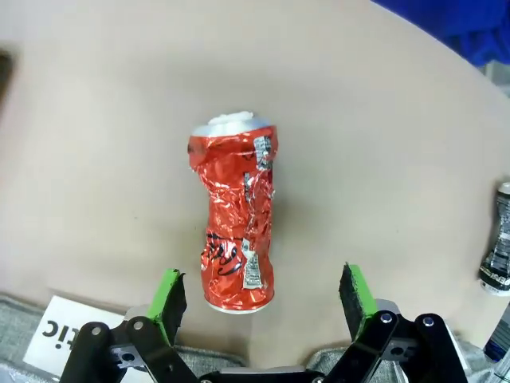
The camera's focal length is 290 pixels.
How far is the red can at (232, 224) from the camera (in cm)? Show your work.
Actual span ≈ 12.8 cm
Opposite edges: (232, 113), (232, 313)
Span in the image = 313 − 113 = 200 px
Distance from the camera = focal length × actual span / span in the image = 290 × 12.8 / 200 = 18.6 cm
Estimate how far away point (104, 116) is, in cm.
18.7
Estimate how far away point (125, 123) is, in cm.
19.1
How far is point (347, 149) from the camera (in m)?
0.220
